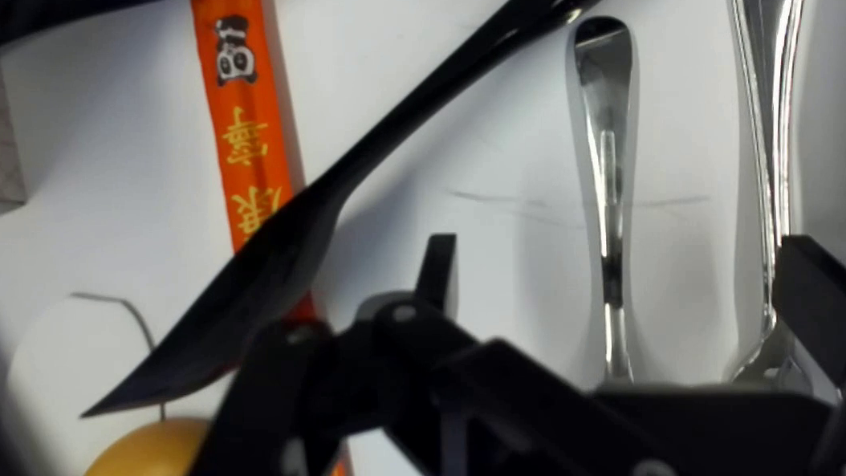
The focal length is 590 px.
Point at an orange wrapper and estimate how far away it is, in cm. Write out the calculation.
Location: (242, 98)
Edges: (210, 109), (277, 99)
Size in pixels = √((277 - 210)² + (109 - 99)²) = 68 px
True size ≈ 2.3 cm
Depth = focal length · true size / size in pixels = 590 · 2.3 / 68 = 20.0 cm
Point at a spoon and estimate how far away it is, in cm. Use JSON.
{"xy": [615, 124], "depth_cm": 19.4}
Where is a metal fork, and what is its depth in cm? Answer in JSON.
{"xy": [765, 42], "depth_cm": 19.0}
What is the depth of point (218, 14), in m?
0.200
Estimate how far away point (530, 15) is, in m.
0.179
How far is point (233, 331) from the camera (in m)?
0.161
